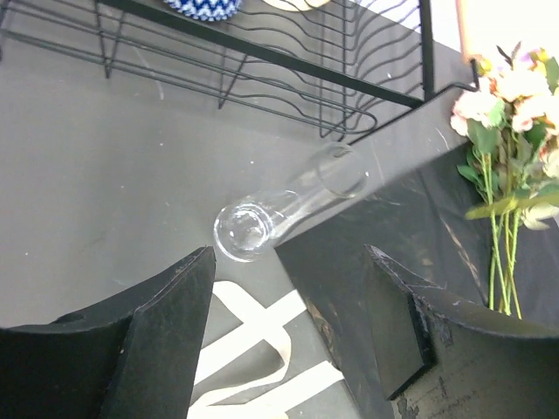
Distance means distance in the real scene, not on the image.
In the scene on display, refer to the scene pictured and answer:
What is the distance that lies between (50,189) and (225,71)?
230 mm

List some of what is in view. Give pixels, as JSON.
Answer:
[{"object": "vase", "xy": [288, 202]}]

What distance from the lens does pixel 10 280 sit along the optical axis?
296 mm

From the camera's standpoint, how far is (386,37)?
57.0cm

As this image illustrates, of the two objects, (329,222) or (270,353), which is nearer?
(270,353)

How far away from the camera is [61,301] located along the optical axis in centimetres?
30.6

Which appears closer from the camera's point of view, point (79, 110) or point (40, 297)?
point (40, 297)

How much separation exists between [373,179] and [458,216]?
0.160m

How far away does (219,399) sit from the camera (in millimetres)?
333

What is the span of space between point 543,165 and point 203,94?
0.519 meters

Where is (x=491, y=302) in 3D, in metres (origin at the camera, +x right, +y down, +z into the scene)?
(0.312, 0.139, 0.509)

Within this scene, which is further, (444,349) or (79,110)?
(79,110)

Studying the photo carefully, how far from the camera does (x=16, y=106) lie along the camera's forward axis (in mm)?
330

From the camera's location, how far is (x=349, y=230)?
0.445 meters

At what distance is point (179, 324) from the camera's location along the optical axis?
10.3cm

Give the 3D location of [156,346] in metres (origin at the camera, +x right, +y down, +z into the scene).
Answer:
(-0.032, 0.035, 0.086)

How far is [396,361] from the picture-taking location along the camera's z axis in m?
0.100

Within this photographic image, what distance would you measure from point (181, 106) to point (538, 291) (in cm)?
62.0
